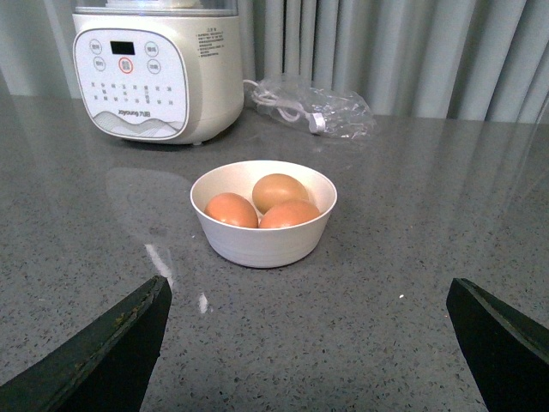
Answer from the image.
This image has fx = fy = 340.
### If you measured from the camera, would pixel (315, 281) or pixel (464, 216) be closer? Reply in plain English.
Pixel (315, 281) is the nearer one.

### What distance separates pixel (419, 263) from the camera? Reply in plain English.
11.0 inches from the camera.

### I'm trying to figure out if pixel (156, 37) or pixel (177, 305) is closer to the camera. Which? Reply in plain English.
Pixel (177, 305), by the look of it.

### I want to know how far pixel (409, 149) is from the camera. Reply in plain English.
It's 20.1 inches away.

### Pixel (464, 87) is how far from the camera? Reply in plain English.
Around 26.0 inches.

### Pixel (177, 305) and pixel (464, 87): distance? Reply in plain English.
My estimate is 26.9 inches.

### Q: distance between pixel (419, 263) and pixel (315, 281)? Reply in plain English.
Just about 3.6 inches.

### Please compute the straight-line distance between pixel (409, 149) and pixel (464, 216). Reply in plain English.
~7.6 inches

